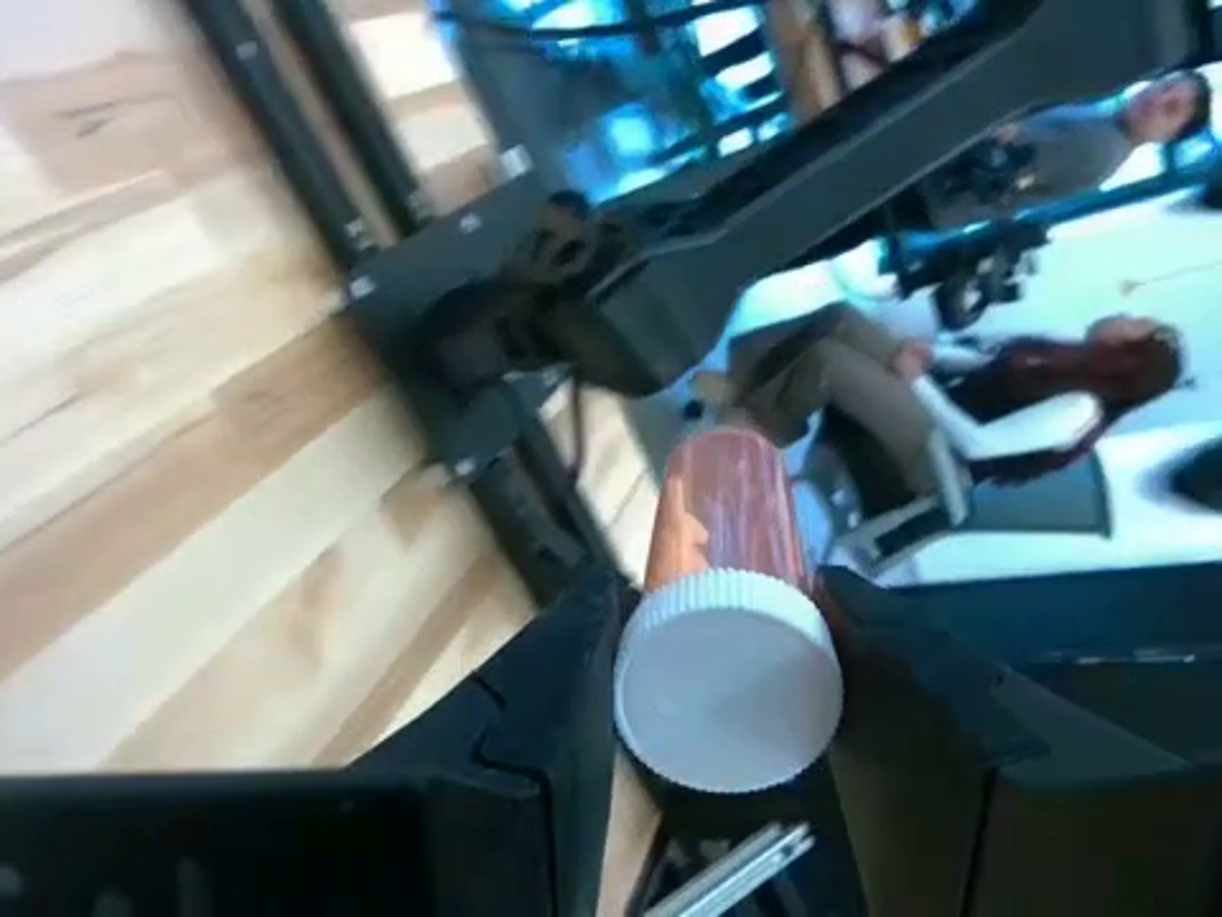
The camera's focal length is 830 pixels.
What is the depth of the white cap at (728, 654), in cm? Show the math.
Physical size ~ 2.5 cm
Edge pixels: (728, 571), (728, 790)
Size in the image = 790 - 571 = 219 px
Distance = focal length * physical size / size in the image = 830 * 2.5 / 219 = 9.5 cm
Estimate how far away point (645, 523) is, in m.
0.645
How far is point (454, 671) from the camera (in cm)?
44.3
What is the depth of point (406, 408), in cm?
44.8
